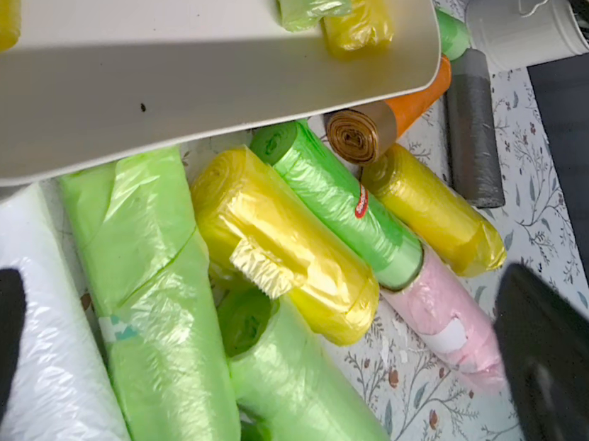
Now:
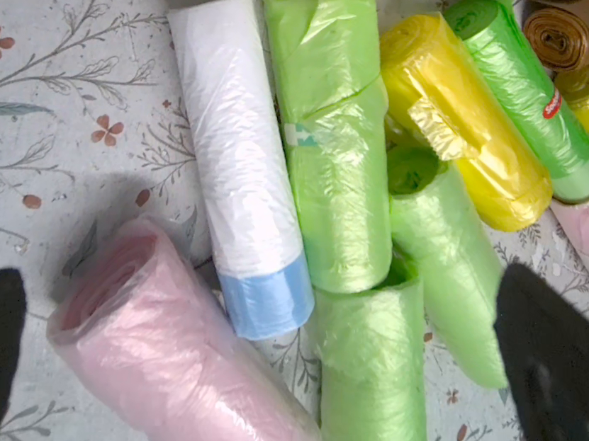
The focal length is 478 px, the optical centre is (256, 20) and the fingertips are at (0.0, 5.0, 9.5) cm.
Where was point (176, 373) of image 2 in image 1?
out of view
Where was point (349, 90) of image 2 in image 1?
[163, 259]
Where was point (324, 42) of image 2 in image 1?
[130, 212]
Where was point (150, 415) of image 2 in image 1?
out of view
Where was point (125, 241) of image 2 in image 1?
out of view
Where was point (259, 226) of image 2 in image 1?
out of view
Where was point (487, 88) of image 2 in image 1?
[303, 205]
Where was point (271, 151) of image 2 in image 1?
[80, 366]
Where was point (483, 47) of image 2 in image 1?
[291, 167]
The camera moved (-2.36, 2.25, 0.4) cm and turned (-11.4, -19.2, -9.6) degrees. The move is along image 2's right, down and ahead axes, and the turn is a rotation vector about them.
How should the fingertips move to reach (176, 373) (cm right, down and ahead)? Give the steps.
In image 1: out of view, so can't triangulate
Estimated depth: about 19.5 cm
Right of the camera: about -3.3 cm
Down from the camera: about 13.5 cm
Offset = (right, down, depth) - fingertips = (-3.3, 13.5, 19.5) - (0.0, 5.0, 9.5) = (-3.3, 8.5, 10.0) cm
If I closed now, would that point be between the fingertips? no
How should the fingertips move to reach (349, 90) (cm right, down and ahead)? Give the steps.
In image 1: (163, 259)
Lens distortion: small, but non-square pixels can throw off triangulation
Estimated depth: about 23.1 cm
Right of the camera: about 4.5 cm
Down from the camera: about 3.1 cm
Offset = (right, down, depth) - fingertips = (4.5, 3.1, 23.1) - (0.0, 5.0, 9.5) = (4.5, -1.9, 13.6) cm
If I closed now, would that point be between the fingertips? no
